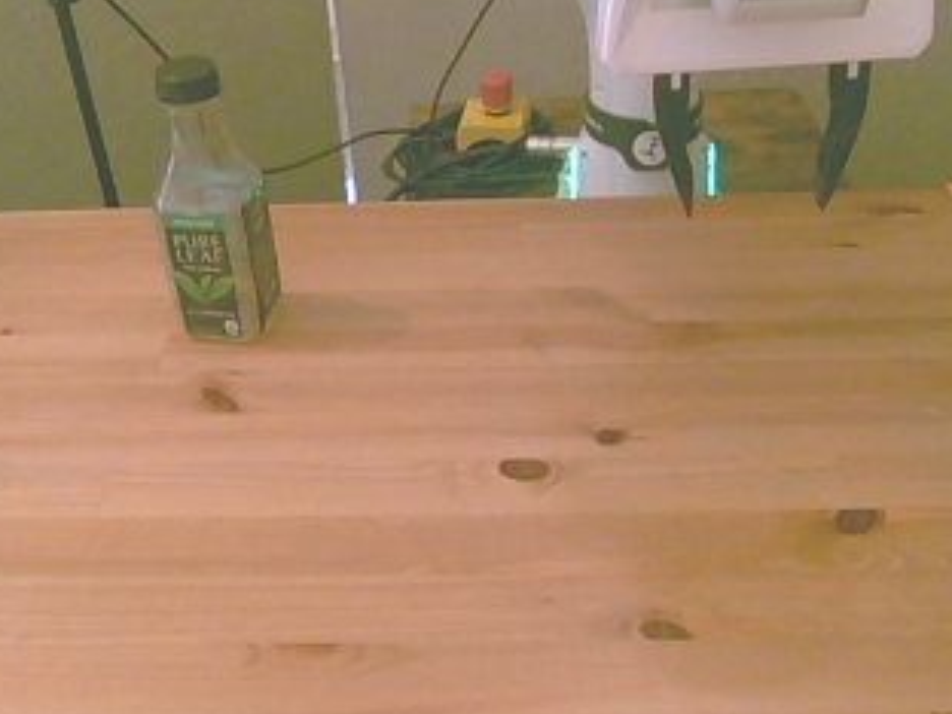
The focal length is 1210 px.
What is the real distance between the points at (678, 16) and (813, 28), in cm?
8.0
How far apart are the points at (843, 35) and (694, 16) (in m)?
0.090
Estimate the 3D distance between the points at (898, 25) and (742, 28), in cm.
9.1
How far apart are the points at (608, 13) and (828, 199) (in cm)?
19.1
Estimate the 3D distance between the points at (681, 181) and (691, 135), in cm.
3.0
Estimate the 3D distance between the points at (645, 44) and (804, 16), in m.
0.093
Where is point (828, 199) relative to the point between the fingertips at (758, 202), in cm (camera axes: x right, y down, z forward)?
4.2, -0.1, -1.2
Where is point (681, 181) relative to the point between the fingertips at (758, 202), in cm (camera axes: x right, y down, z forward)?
-5.2, -1.2, -1.9
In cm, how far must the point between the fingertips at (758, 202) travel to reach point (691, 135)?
7.1
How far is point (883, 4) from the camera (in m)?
0.704
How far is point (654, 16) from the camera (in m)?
0.706
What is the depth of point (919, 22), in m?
0.709
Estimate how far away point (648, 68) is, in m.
0.721
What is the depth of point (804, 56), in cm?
71.8
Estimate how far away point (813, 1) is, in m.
0.703
